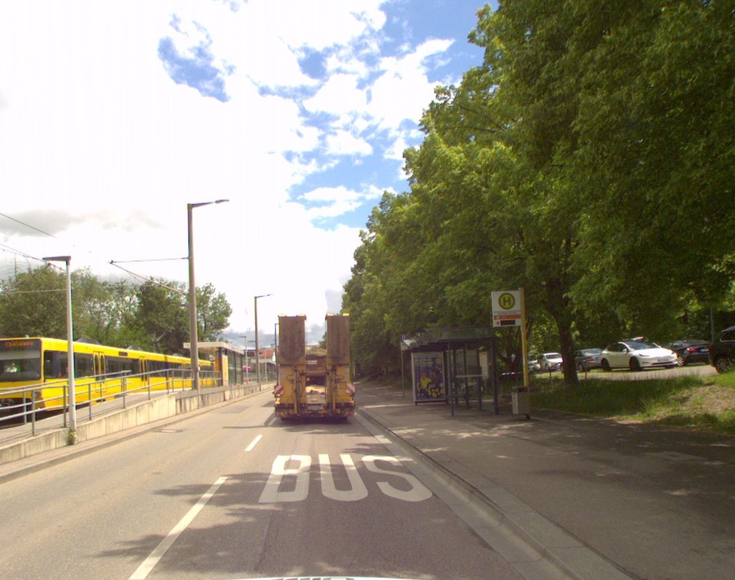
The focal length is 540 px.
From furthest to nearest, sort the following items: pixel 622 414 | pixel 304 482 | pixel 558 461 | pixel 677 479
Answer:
pixel 622 414 > pixel 558 461 > pixel 304 482 > pixel 677 479

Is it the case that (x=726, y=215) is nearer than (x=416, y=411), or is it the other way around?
(x=726, y=215)

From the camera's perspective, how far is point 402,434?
1211 centimetres

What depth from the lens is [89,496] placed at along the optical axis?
6.29 m

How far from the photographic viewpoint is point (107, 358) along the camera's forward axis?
2683 centimetres

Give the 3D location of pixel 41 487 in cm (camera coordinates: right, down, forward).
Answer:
(-466, 275, 687)

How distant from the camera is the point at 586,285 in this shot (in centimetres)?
815

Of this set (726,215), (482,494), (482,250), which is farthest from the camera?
(482,250)

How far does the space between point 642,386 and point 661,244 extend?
9.40 meters

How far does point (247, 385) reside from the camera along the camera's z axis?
137 ft

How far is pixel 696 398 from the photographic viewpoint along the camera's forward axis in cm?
1371

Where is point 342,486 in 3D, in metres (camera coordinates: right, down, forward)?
(-0.37, 2.65, 7.07)

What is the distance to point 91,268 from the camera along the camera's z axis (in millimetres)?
59020

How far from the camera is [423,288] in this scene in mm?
20015

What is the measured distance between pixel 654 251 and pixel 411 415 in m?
10.5

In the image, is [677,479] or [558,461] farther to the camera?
[558,461]

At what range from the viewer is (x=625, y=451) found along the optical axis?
8636mm

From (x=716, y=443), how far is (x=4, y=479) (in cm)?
1118

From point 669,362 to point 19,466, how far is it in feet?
95.6

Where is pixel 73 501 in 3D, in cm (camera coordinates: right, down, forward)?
(-369, 260, 606)

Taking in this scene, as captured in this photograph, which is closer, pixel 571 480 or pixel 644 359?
pixel 571 480

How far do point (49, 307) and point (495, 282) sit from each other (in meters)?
33.3

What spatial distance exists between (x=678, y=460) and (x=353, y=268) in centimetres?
3970
